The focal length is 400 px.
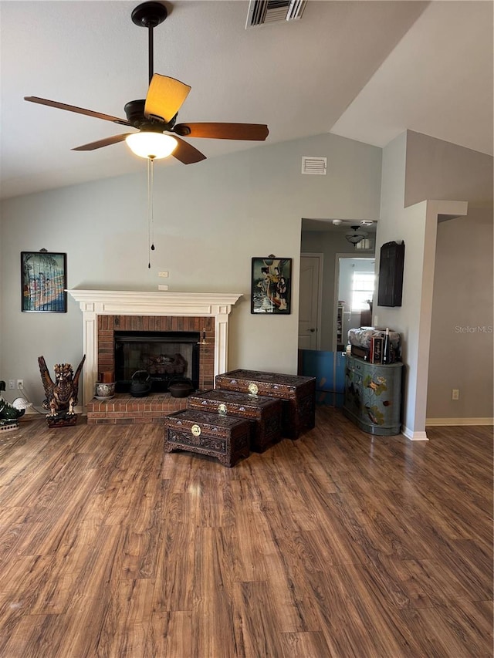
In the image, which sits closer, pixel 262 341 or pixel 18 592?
pixel 18 592

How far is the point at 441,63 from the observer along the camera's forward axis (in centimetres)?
323

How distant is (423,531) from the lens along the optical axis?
2.50 metres

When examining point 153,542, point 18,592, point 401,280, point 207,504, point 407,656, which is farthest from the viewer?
point 401,280

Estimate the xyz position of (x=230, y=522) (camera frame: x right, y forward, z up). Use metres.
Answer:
(-0.11, 2.54, -1.23)

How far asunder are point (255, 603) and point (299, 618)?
8.3 inches

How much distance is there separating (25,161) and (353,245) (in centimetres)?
485

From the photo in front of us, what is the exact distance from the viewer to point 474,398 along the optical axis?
185 inches

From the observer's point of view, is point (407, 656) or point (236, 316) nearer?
point (407, 656)

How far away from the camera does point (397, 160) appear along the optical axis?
4.59 metres

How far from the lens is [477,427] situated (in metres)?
4.61

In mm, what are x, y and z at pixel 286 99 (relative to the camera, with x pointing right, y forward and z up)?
(369, 3723, 2130)

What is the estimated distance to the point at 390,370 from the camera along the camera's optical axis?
13.7 feet

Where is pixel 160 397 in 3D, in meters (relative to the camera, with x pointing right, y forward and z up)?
(-1.03, 4.74, -0.81)

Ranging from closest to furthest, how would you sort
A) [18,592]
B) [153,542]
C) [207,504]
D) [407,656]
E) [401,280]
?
[407,656]
[18,592]
[153,542]
[207,504]
[401,280]

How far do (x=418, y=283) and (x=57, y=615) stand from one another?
388 centimetres

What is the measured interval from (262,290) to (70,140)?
2569 millimetres

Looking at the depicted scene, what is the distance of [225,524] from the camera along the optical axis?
2.52 meters

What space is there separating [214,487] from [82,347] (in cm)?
269

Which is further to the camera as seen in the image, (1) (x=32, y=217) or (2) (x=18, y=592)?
(1) (x=32, y=217)

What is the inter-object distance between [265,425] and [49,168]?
3326 millimetres

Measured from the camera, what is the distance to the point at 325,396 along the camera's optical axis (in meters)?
5.42

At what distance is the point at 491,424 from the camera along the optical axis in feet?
15.4
